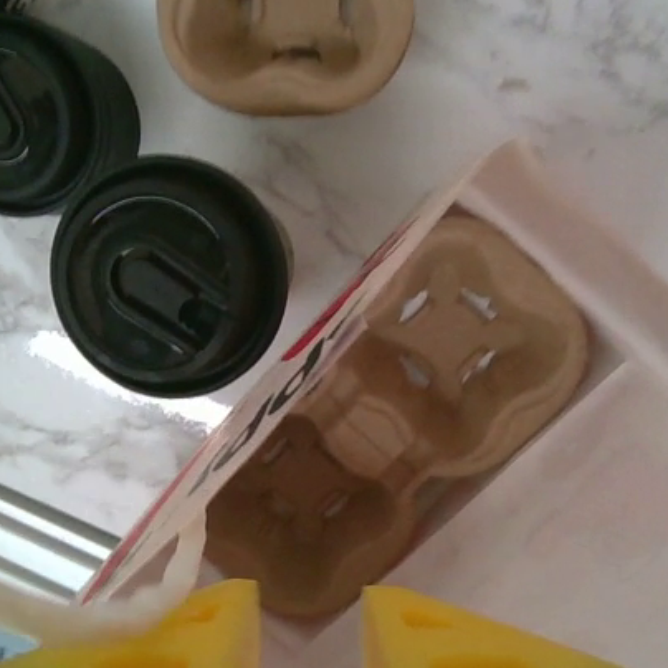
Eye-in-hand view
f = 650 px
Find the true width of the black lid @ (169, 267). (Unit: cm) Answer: 8.3
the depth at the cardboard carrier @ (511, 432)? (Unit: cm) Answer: 29.8
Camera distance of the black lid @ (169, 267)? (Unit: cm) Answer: 22.4
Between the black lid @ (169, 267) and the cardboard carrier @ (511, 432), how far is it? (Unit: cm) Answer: 17.2
